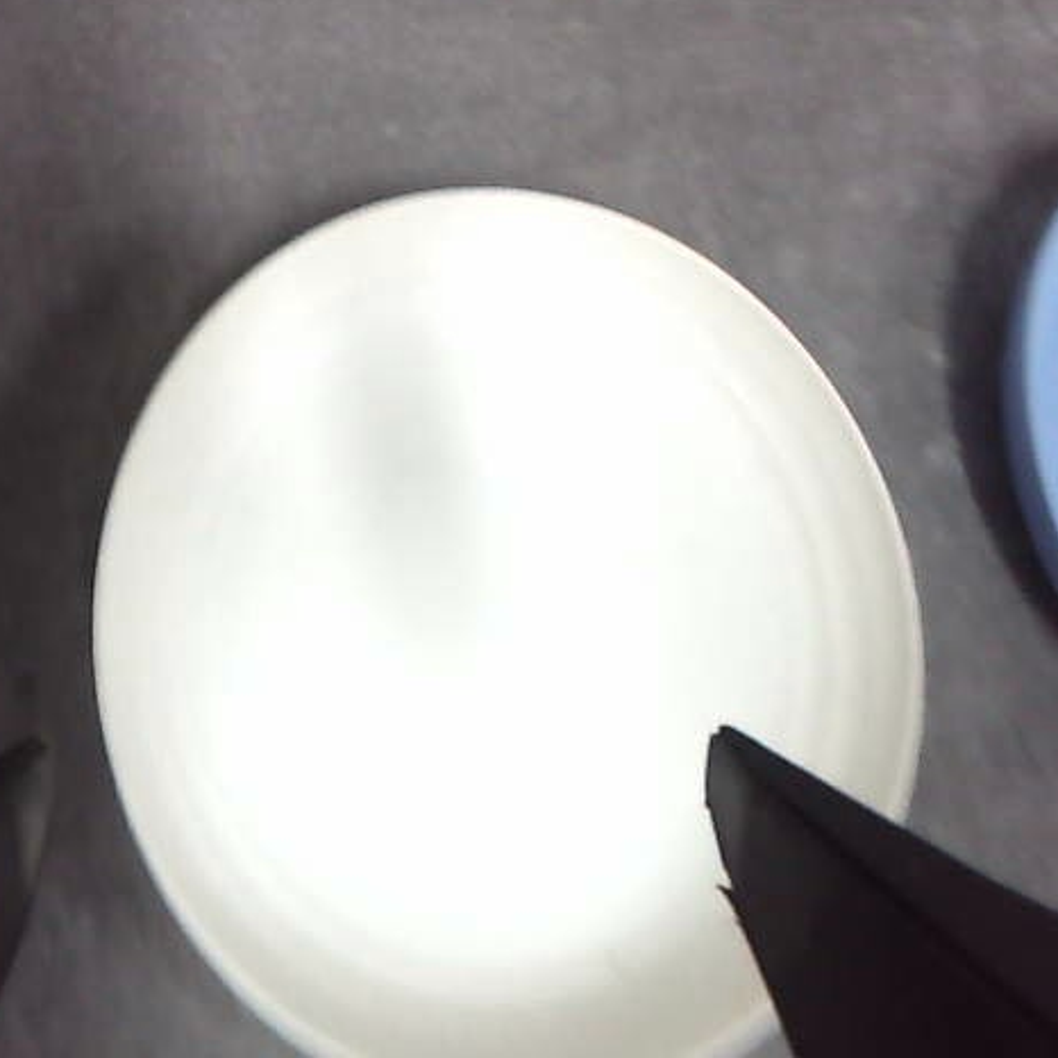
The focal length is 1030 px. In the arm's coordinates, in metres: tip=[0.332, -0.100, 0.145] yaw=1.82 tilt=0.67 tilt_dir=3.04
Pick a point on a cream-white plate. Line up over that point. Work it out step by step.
Cream-white plate: at (505, 627)
Where the gripper would land: (257, 778)
Offset right in the picture ≈ 0.063 m
Offset up in the picture ≈ 0.036 m
Picture right, in the arm's axes = (cos(yaw), sin(yaw)) = (cos(1.82), sin(1.82)) = (-0.247, 0.969)
Picture up, in the arm's axes = (-sin(yaw), cos(yaw)) = (-0.969, -0.247)
Move = offset right × picture right + offset up × picture up = 0.063 × (-0.247, 0.969) + 0.036 × (-0.969, -0.247) = (-0.050, 0.052) m
Target = tip + move = (0.332, -0.100) + (-0.050, 0.052) = (0.282, -0.048) m
Distance to move = √((-0.050)² + 0.052²) = 0.072 m
Lined up before moving (within 0.02 m)? 0.072 ≥ 0.02, so no
